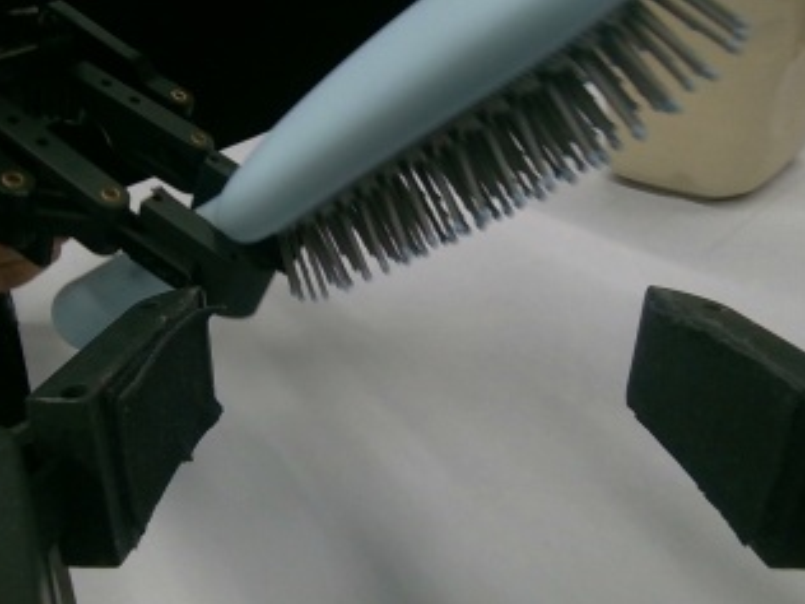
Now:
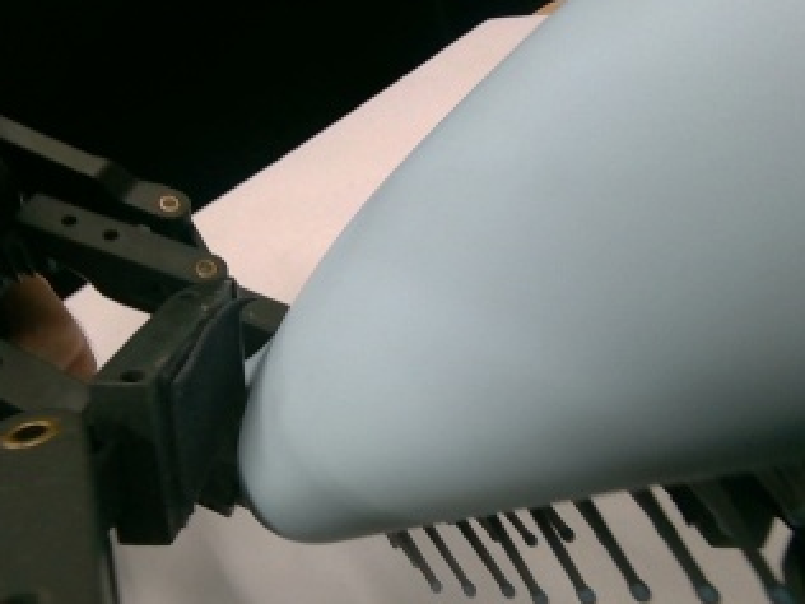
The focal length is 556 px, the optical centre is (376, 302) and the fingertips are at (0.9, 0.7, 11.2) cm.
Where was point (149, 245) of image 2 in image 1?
[160, 114]
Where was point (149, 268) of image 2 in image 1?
[158, 127]
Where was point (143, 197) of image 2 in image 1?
[161, 86]
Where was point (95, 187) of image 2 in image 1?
[129, 67]
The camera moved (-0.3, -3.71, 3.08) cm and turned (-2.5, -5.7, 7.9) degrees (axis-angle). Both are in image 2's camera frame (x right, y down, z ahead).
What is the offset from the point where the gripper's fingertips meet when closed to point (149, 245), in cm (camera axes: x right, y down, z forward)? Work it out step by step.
Match in image 1: (160, 114)
Lens distortion: small
With the camera's turn undone = (160, 114) rotated by (2.5, 5.7, -7.9) degrees = (194, 121)
Shift in y = 121 − 245 = -124 px
Pixels from centre = 121 − 302 = -181 px
Depth = (focal length × move down − pixels from centre × move ahead) / shift = (556 × (-3.71) − (-181) × 3.08) / (-124) = (-2062.76 − (-557.48)) / (-124) = -1505.28 / (-124) = 12.1 cm
Right of the camera = (x − centre x) × depth / focal length = (149 − 376) × 12.1 / 556 = -4.9 cm
Down from the camera = (y − centre y) × depth / focal length = (245 − 302) × 12.1 / 556 = -1.2 cm
Offset = (right, down, depth) − fingertips = (-4.9, -1.2, 12.1) − (0.9, 0.7, 11.2) = (-5.8, -1.9, 0.9) cm
Between the fingers? no
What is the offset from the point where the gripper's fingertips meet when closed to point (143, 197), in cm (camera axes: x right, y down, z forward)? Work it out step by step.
Match in image 1: (161, 86)
Lens distortion: small
With the camera's turn undone = (161, 86) rotated by (2.5, 5.7, -7.9) degrees = (191, 93)
Shift in y = 93 − 197 = -104 px
Pixels from centre = 93 − 302 = -209 px
Depth = (focal length × move down − pixels from centre × move ahead) / shift = (556 × (-3.71) − (-209) × 3.08) / (-104) = (-2062.76 − (-643.72)) / (-104) = -1419.04 / (-104) = 13.6 cm
Right of the camera = (x − centre x) × depth / focal length = (143 − 376) × 13.6 / 556 = -5.7 cm
Down from the camera = (y − centre y) × depth / focal length = (197 − 302) × 13.6 / 556 = -2.6 cm
Offset = (right, down, depth) − fingertips = (-5.7, -2.6, 13.6) − (0.9, 0.7, 11.2) = (-6.6, -3.3, 2.4) cm
Between the fingers? no
